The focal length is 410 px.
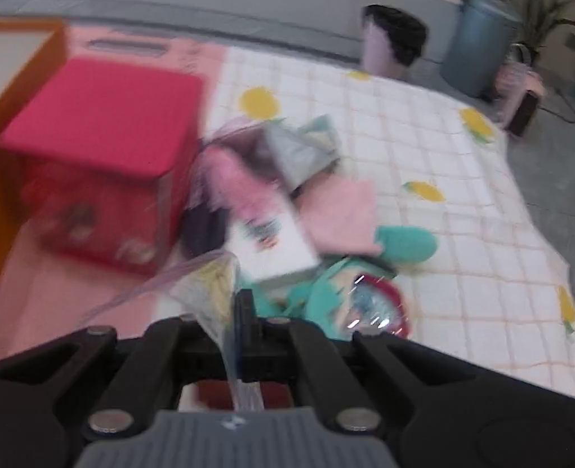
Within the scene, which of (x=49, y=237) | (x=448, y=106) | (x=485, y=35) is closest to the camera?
(x=49, y=237)

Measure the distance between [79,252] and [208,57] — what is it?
1.130 feet

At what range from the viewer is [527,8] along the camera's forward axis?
157.3cm

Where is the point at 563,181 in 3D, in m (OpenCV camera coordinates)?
(1.079, -0.172, 1.369)

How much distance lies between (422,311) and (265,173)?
18.9 cm

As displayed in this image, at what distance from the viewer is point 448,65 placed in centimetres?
161.3

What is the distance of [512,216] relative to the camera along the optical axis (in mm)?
469

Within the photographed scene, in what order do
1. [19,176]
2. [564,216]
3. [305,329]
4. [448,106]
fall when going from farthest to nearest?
[564,216]
[448,106]
[19,176]
[305,329]

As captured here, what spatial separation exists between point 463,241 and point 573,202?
1249 millimetres

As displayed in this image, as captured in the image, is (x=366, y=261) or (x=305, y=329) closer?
(x=305, y=329)

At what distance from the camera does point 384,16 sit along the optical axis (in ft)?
4.387

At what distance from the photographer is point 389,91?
0.578 meters

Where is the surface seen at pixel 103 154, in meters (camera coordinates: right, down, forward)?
(-0.109, -0.047, 0.232)

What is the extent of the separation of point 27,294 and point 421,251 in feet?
1.089

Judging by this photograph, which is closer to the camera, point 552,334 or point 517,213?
point 552,334

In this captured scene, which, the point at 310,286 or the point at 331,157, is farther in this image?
the point at 331,157

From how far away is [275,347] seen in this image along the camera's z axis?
0.316ft

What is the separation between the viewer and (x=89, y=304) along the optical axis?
0.289 metres

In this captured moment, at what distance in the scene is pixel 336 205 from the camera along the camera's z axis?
379mm

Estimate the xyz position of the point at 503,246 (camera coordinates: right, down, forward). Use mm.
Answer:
(242, 18, 427)

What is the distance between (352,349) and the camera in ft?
0.301

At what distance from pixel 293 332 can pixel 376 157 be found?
41.2 centimetres

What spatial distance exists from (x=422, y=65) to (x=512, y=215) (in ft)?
4.708
